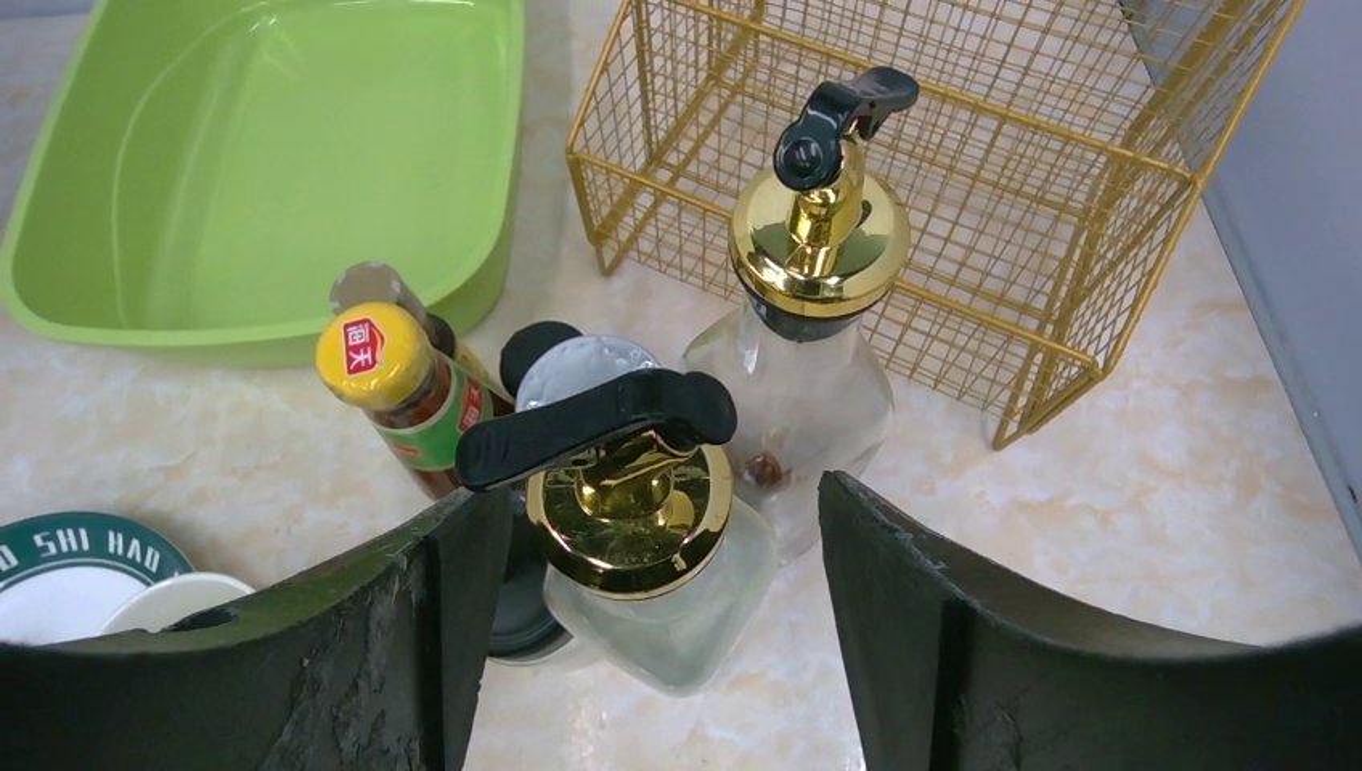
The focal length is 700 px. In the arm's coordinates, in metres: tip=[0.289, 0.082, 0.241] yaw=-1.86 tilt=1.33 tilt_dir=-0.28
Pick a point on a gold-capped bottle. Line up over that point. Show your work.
Gold-capped bottle: pixel (819, 217)
Going straight down, the gripper lands at: (696, 630)
Error right in the picture ≈ 0.031 m
Error up in the picture ≈ 0.035 m
Picture right, in the arm's axes = (cos(yaw), sin(yaw)) = (cos(-1.86), sin(-1.86)) = (-0.285, -0.958)
Picture up, in the arm's axes = (-sin(yaw), cos(yaw)) = (0.958, -0.285)
Move = error right × picture right + error up × picture up = 0.031 × (-0.285, -0.958) + 0.035 × (0.958, -0.285) = (0.025, -0.040) m
Target = tip + move = (0.289, 0.082) + (0.025, -0.040) = (0.314, 0.042) m
Length of the move = √(0.025² + (-0.040)²) = 0.047 m
Lined up to begin with (within 0.02 m)? 0.047 ≥ 0.02, so no
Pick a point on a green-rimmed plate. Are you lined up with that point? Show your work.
Green-rimmed plate: pixel (82, 558)
Going straight down, the gripper lands at: (696, 630)
Error right in the picture ≈ -0.330 m
Error up in the picture ≈ 0.037 m
Picture right, in the arm's axes = (cos(yaw), sin(yaw)) = (cos(-1.86), sin(-1.86)) = (-0.285, -0.958)
Picture up, in the arm's axes = (-sin(yaw), cos(yaw)) = (0.958, -0.285)
Move = error right × picture right + error up × picture up = -0.330 × (-0.285, -0.958) + 0.037 × (0.958, -0.285) = (0.129, 0.306) m
Target = tip + move = (0.289, 0.082) + (0.129, 0.306) = (0.418, 0.388) m
Length of the move = √(0.129² + 0.306²) = 0.332 m
Lined up (within 0.02 m)? 0.332 ≥ 0.02, so no
